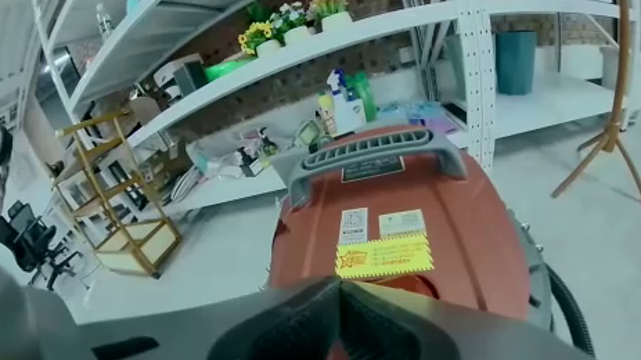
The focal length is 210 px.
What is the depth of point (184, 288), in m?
0.741
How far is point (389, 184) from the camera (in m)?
0.177
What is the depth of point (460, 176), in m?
0.154
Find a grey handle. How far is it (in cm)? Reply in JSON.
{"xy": [402, 143], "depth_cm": 15.0}
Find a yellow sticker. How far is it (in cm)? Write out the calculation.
Position in the image: (396, 256)
Edge pixels: (336, 264), (429, 251)
Span in the image = √((429 - 336)² + (264 - 251)²) = 94 px
Physical span ≈ 6.2 cm
Depth = focal length × physical span / span in the image = 210 × 6.2 / 94 = 13.9 cm
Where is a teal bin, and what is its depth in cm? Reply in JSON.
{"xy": [512, 46], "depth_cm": 66.4}
